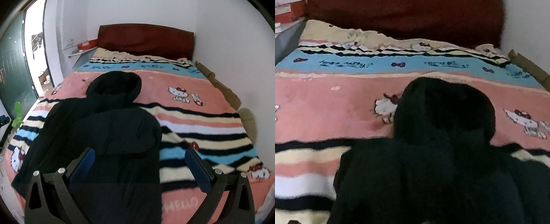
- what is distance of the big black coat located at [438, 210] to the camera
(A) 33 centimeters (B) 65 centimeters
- (A)
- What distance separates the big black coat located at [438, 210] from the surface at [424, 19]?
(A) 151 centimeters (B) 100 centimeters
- (A)
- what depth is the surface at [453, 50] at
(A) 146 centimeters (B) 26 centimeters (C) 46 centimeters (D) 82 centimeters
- (A)
